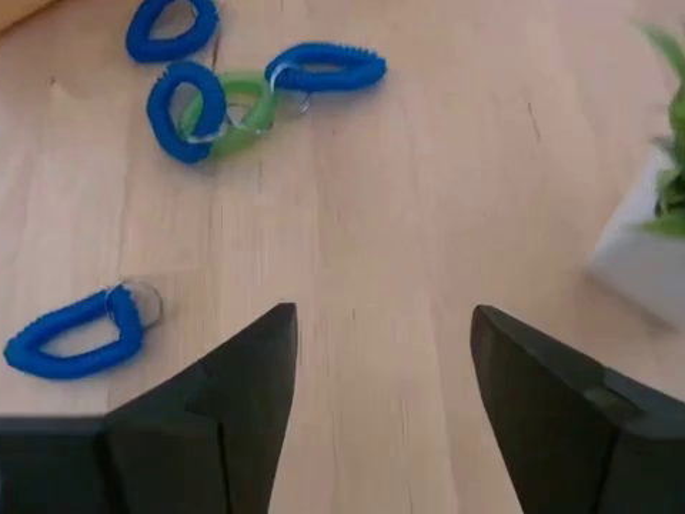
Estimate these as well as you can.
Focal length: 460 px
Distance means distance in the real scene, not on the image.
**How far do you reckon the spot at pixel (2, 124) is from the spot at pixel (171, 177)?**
Straight line: 3.9 in.

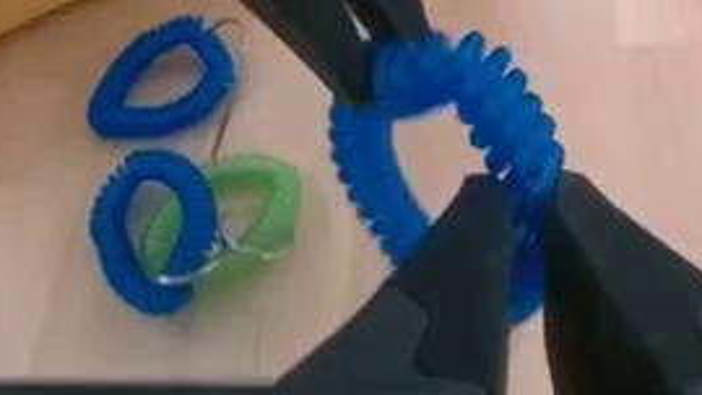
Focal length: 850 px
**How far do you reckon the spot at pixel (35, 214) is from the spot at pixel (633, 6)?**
Straight line: 9.0 in.

